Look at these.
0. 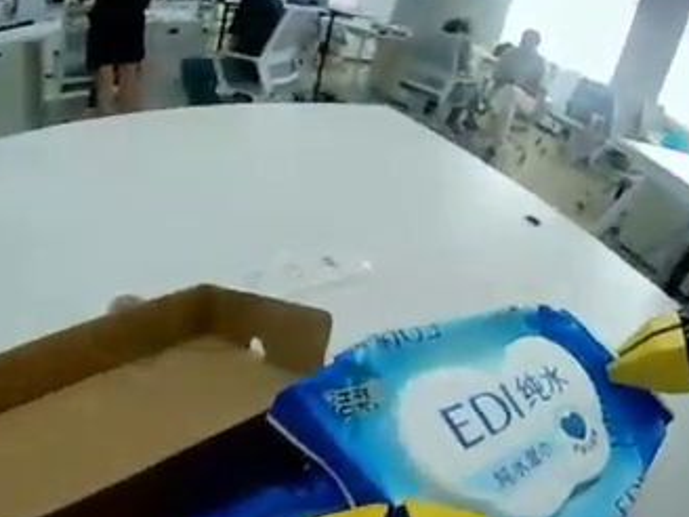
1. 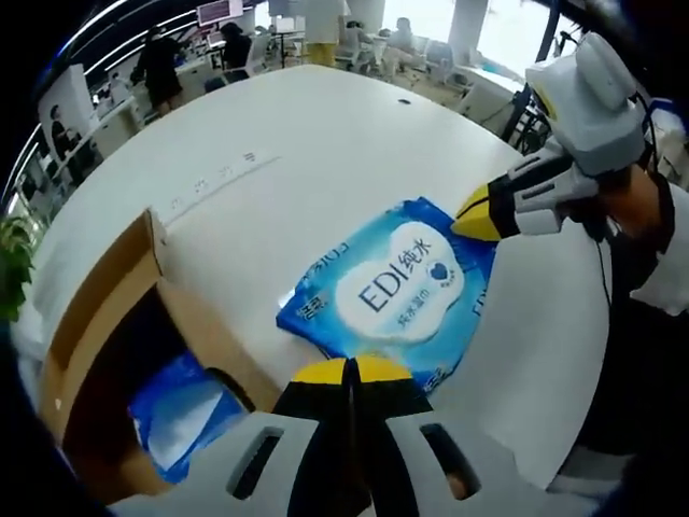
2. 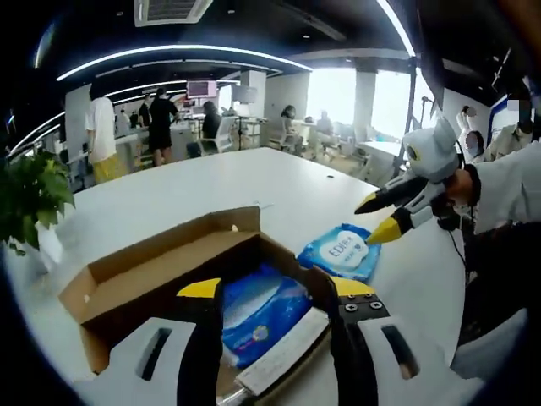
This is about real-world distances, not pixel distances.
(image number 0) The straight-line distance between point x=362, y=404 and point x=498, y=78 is 386 cm.
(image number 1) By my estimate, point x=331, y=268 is 15 cm from the camera.
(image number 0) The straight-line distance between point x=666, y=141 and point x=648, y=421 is 399 cm.
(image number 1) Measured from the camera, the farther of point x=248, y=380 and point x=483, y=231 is point x=483, y=231.
